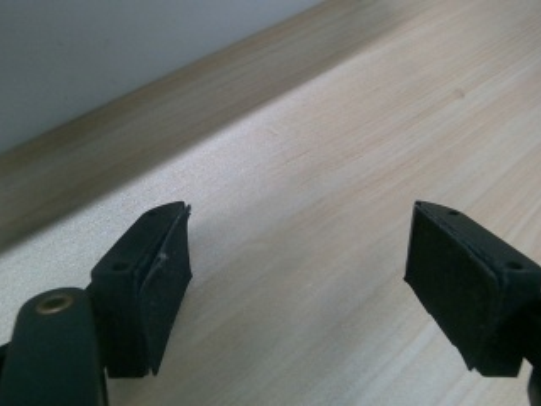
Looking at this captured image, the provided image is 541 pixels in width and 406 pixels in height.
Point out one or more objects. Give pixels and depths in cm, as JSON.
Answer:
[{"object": "box wall", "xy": [32, 70], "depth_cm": 11.6}]

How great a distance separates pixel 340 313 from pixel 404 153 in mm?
74

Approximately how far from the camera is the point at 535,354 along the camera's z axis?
0.066 m

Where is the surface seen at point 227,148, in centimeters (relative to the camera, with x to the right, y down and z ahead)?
(-1.6, -2.0, 13.2)

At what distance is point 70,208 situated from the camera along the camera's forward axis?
0.110 metres

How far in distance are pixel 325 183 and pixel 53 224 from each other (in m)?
0.093

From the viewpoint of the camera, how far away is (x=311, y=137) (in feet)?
0.474

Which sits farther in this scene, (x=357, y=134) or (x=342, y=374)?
(x=357, y=134)

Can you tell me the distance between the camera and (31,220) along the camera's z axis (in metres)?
0.106

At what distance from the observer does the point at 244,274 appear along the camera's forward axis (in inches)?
4.79

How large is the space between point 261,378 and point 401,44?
156mm

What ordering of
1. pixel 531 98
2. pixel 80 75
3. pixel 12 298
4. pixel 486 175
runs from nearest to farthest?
pixel 12 298
pixel 80 75
pixel 486 175
pixel 531 98

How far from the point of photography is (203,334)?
11.3 cm

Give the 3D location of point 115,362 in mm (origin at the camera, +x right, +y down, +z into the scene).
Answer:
(-30, 31, 69)

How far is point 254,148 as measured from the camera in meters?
0.135

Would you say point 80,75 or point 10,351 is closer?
point 10,351

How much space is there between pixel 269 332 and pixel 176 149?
0.069 meters

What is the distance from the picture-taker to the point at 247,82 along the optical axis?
0.142 meters
